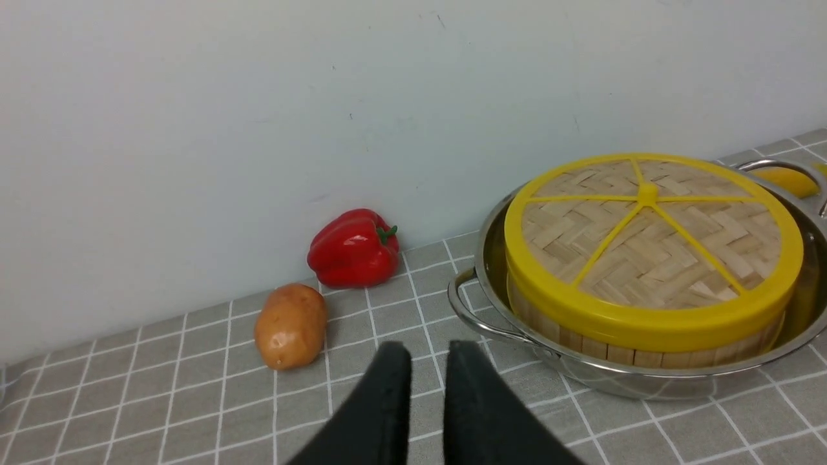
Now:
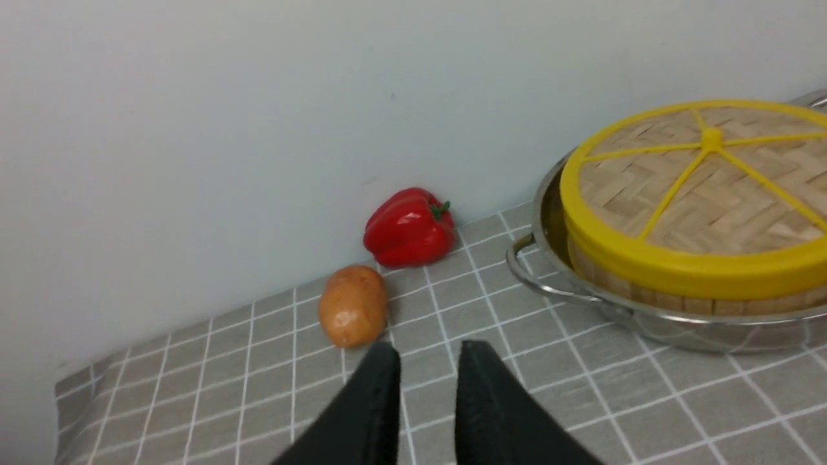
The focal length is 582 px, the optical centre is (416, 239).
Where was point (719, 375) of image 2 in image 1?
[633, 420]
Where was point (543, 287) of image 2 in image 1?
[478, 323]
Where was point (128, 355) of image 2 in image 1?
[46, 361]
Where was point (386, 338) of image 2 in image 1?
[321, 362]
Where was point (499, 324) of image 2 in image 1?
[434, 354]
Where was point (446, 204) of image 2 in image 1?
[393, 228]
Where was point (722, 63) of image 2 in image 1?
[662, 117]
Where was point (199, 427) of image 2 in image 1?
[119, 446]
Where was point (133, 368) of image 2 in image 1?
[51, 375]
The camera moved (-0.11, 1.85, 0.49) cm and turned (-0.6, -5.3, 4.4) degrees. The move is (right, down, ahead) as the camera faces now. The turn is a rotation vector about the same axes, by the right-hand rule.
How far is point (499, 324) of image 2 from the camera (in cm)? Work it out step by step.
In image 1: (434, 354)
Lens distortion: small
Without the rotation = (434, 354) rotated by (0.6, 5.3, -4.4) degrees = (497, 345)
Disparity in y = 345 - 324 = 21 px
Pixels from centre = 345 - 239 = 106 px
Depth = (focal length * move down - pixels from centre * move ahead) / disparity = (582 * 1.85 - 106 * 0.49) / 21 = (1076.7 - 51.94) / 21 = 1024.76 / 21 = 48.8 cm
